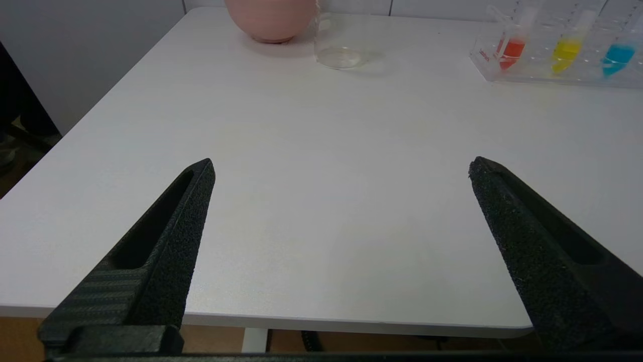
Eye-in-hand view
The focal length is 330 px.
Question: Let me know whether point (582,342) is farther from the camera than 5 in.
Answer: Nope

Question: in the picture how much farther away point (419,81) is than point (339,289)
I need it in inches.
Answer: 8.3

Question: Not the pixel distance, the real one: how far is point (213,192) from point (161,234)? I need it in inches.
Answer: 8.1

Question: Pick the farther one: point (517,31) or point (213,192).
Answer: point (517,31)

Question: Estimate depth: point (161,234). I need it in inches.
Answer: 3.4

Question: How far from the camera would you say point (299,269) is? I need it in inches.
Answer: 9.2

